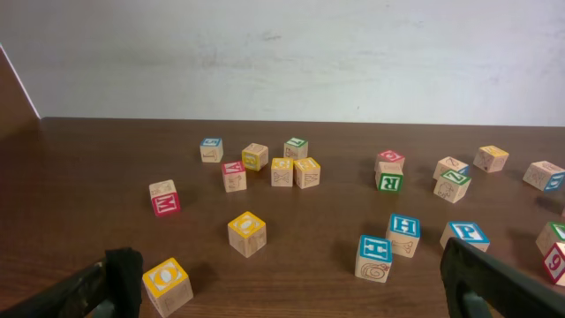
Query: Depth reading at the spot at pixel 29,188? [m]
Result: 0.412 m.
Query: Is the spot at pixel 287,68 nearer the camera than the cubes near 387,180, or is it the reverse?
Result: The cubes near 387,180.
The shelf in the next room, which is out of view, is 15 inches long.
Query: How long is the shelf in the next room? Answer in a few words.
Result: 15 inches
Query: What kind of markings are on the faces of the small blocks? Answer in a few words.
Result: Coloured letters and borders
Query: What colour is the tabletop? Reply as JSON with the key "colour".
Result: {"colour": "dark brown"}
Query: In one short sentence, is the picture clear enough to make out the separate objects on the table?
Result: Yes, the separate objects are easy to make out.
